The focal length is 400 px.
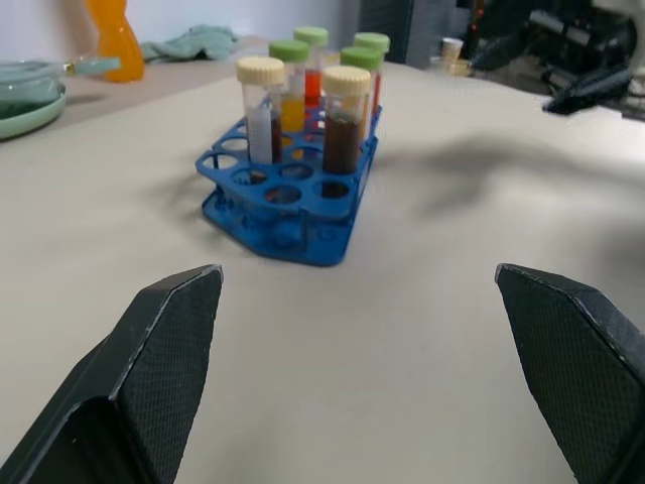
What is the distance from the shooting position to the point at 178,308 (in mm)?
76

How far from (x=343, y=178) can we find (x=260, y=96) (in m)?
0.083

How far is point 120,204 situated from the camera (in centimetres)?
33.8

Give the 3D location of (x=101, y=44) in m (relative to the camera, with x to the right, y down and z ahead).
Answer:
(-0.326, -0.298, 0.590)

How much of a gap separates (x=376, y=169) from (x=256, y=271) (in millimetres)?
188

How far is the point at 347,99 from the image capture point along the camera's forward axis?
0.892ft

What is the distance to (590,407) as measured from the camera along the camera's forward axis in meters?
0.067

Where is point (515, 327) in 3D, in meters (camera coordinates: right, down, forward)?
(0.046, 0.019, 0.094)

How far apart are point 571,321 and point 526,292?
0.64 inches

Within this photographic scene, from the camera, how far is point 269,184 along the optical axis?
0.946ft

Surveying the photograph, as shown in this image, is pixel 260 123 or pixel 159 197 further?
pixel 159 197

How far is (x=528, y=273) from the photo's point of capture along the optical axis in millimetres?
88

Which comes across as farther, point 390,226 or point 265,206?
point 390,226

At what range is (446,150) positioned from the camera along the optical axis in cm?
45.3

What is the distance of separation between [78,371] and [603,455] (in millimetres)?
84

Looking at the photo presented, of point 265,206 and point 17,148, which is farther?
point 17,148

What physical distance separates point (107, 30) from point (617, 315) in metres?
0.705

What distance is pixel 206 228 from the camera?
1.037ft

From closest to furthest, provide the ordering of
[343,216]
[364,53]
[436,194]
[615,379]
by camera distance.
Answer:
1. [615,379]
2. [343,216]
3. [364,53]
4. [436,194]

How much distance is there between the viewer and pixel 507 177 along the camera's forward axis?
1.334ft

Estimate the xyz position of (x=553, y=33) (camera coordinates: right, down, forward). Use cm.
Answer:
(17.8, -16.2, 30.2)

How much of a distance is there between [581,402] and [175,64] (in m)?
0.804

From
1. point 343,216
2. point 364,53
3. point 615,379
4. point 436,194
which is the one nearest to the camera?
point 615,379
